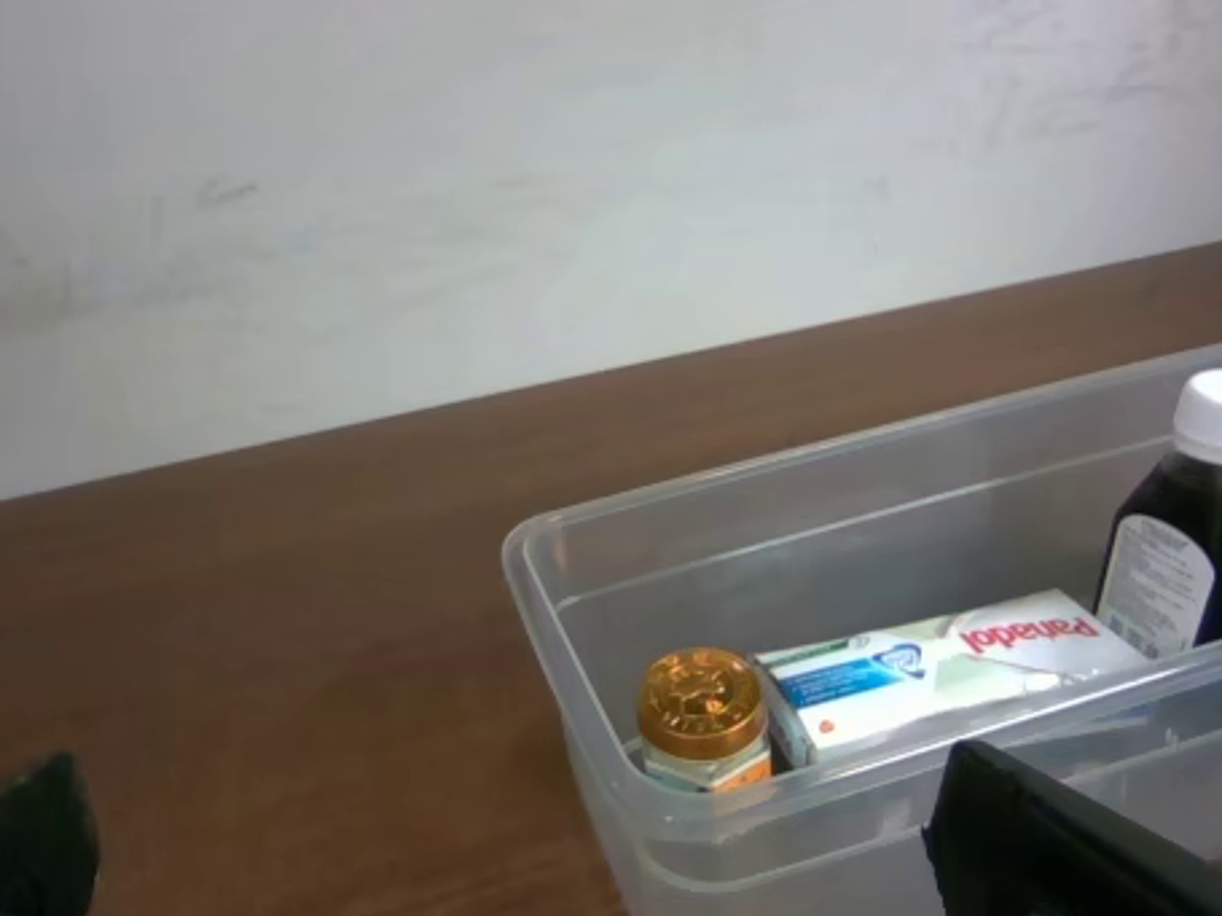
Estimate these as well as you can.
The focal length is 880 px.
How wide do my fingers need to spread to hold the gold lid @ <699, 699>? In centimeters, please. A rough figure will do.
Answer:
Around 4 centimeters
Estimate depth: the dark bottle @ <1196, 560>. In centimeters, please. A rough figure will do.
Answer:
Around 28 centimeters
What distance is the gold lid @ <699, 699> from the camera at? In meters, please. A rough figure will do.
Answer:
Around 0.27 meters
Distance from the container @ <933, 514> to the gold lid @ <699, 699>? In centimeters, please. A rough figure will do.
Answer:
Around 12 centimeters
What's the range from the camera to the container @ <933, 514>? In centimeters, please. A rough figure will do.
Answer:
Around 33 centimeters
